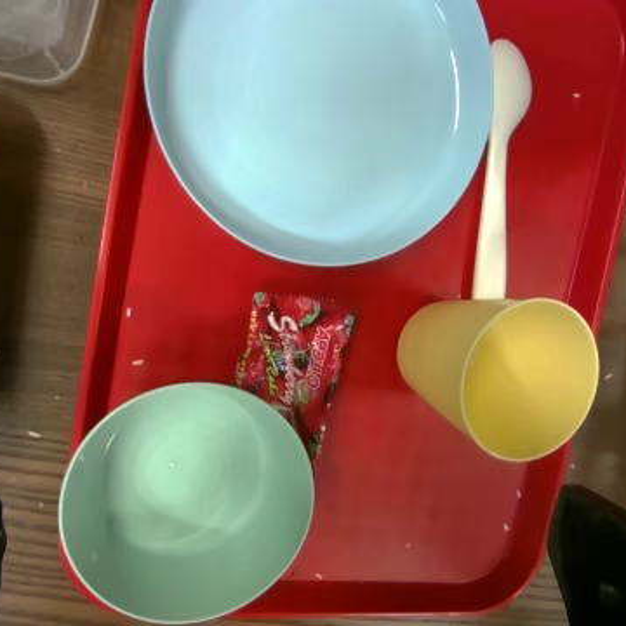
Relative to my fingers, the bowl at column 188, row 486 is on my left.
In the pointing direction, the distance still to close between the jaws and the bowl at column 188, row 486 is 0.16 meters.
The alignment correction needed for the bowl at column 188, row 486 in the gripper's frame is 0.05 meters left and 0.15 meters down.
